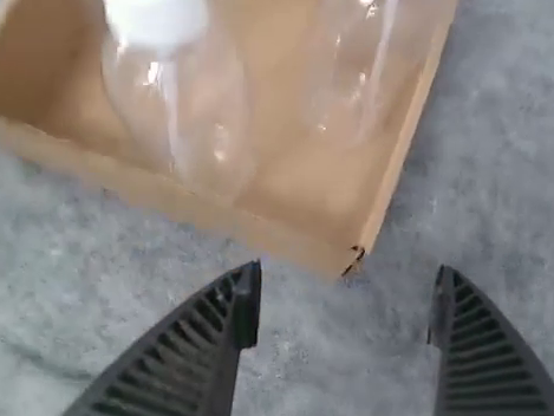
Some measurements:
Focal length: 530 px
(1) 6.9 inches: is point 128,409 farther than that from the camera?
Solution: Nope
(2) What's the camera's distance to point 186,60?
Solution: About 5.4 inches
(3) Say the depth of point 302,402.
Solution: About 7.8 inches
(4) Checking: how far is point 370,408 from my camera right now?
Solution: About 7.8 inches
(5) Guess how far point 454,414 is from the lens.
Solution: About 3.6 inches
